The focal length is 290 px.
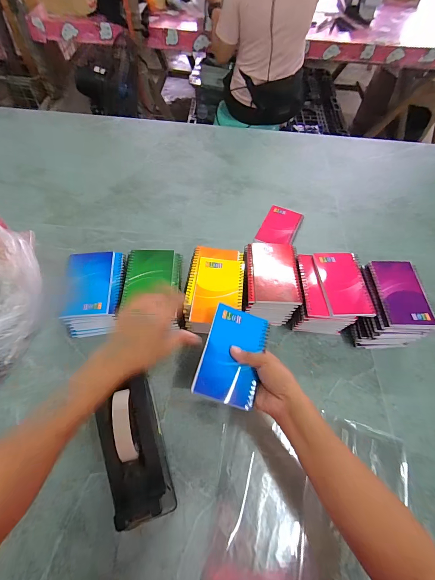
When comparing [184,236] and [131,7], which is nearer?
[184,236]

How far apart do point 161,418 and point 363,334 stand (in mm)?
382

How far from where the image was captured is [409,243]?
73.0cm

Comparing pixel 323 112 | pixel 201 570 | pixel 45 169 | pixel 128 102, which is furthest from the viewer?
pixel 323 112

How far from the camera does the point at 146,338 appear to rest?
343 millimetres

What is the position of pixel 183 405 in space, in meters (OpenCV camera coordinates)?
(-0.057, 0.192, 0.480)

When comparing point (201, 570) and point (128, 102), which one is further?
point (128, 102)

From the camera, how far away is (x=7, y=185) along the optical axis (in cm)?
73.6

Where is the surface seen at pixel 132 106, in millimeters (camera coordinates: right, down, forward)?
(-467, -1003, 1576)

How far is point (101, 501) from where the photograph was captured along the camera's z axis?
419 millimetres

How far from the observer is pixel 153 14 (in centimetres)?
154.8

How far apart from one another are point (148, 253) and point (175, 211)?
24.1cm

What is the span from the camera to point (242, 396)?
391 mm

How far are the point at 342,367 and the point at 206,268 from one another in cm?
30.8

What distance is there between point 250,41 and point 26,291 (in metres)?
1.349

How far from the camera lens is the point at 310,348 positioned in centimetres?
54.9

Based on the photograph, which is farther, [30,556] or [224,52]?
[224,52]

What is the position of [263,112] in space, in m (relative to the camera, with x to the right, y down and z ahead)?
(0.224, -0.853, 1.386)

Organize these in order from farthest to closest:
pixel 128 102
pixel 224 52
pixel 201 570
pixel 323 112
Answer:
1. pixel 323 112
2. pixel 128 102
3. pixel 224 52
4. pixel 201 570

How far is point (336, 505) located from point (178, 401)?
0.263m

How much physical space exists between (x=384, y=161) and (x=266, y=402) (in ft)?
3.209

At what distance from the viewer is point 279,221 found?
0.716 meters

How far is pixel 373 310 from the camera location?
0.489 meters
